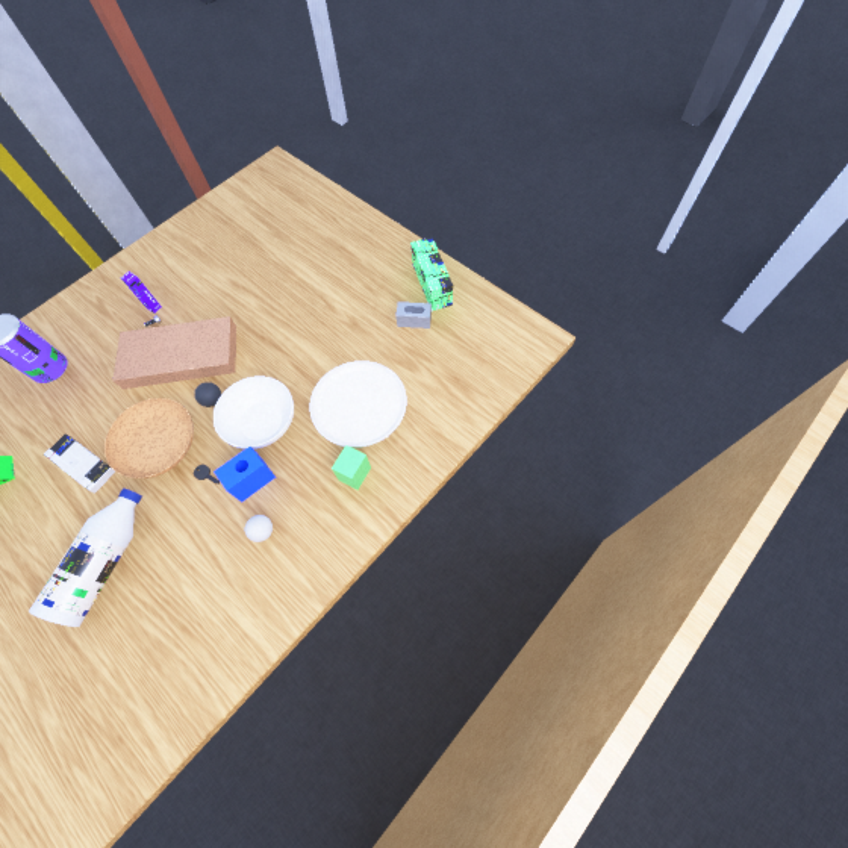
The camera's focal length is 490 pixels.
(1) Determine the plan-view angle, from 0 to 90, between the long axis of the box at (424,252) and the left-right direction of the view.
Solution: 73°
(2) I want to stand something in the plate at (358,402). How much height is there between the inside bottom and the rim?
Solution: 1.2cm
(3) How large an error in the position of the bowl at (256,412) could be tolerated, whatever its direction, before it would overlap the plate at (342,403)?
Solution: 2.8cm
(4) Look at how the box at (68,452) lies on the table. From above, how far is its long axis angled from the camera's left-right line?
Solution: 33°
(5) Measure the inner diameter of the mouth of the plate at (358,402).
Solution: 15.8cm
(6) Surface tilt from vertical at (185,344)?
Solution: 90°
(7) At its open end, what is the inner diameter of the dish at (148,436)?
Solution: 14.1cm
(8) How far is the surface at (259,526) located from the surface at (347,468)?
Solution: 15.3cm
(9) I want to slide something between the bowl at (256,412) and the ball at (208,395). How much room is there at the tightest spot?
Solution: 2.2cm
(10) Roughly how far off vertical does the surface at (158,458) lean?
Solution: 90°
